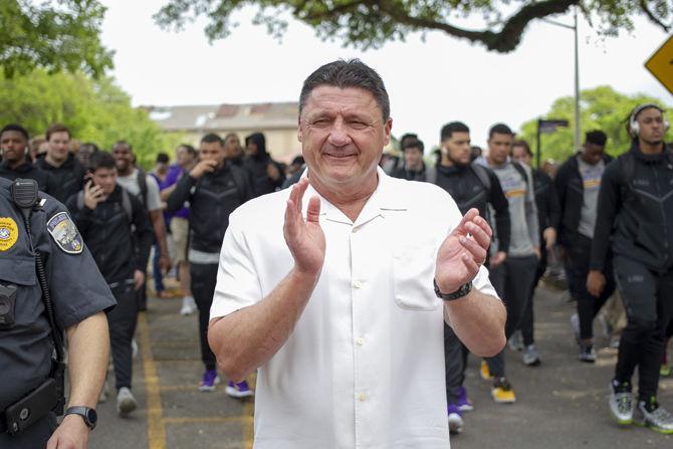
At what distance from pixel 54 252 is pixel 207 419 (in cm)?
384

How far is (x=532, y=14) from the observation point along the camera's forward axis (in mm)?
11422

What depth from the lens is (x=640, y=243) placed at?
5656 mm

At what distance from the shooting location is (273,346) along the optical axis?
6.91 ft

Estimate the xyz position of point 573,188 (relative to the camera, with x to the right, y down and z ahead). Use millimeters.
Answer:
(2467, -377, 8391)

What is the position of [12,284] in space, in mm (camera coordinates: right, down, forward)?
(-966, 180, 2398)

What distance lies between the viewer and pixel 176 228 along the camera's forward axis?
10859 millimetres

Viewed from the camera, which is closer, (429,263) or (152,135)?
(429,263)

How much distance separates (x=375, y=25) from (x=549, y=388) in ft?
28.8

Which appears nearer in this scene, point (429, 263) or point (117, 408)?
point (429, 263)

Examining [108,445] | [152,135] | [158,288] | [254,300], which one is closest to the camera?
[254,300]

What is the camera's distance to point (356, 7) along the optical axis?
45.0ft

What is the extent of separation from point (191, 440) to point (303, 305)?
393cm

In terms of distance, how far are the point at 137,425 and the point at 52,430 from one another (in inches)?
139

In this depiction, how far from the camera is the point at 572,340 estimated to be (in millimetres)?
8922

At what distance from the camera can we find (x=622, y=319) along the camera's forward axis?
27.9ft

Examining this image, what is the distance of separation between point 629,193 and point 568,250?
290cm

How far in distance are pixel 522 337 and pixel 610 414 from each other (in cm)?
178

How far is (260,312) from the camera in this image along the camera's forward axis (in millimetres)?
2070

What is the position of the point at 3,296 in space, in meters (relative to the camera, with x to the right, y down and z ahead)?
(-0.98, 0.21, 2.36)

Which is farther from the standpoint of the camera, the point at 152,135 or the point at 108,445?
the point at 152,135

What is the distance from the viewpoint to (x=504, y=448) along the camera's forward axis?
5438 mm

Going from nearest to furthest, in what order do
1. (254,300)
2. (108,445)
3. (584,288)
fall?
(254,300) → (108,445) → (584,288)
